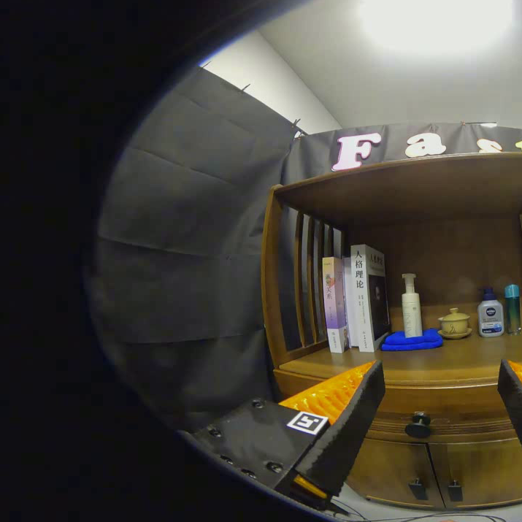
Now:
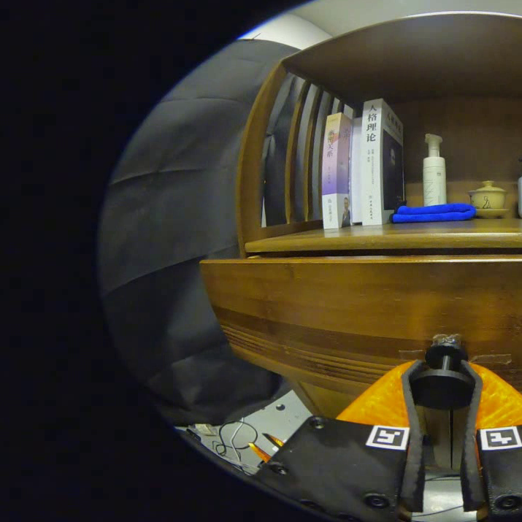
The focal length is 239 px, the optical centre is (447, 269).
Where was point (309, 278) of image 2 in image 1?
hidden
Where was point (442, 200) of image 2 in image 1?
[418, 329]
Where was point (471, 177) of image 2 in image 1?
[442, 296]
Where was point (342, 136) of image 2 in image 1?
[336, 280]
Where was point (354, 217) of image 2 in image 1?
[352, 343]
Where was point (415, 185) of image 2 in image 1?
[397, 309]
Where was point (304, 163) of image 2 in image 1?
[308, 292]
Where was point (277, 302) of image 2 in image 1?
hidden
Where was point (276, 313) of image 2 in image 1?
hidden
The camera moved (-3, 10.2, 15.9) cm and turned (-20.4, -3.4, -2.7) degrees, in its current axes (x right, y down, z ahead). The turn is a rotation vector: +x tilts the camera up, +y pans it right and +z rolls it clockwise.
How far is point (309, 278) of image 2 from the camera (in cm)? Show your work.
Match in image 1: hidden, so can't triangulate
Estimated depth ≈ 16.8 cm
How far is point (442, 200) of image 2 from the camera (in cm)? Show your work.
Match in image 1: (418, 329)
Lens distortion: too large to triangulate
Estimated depth ≈ 43.0 cm
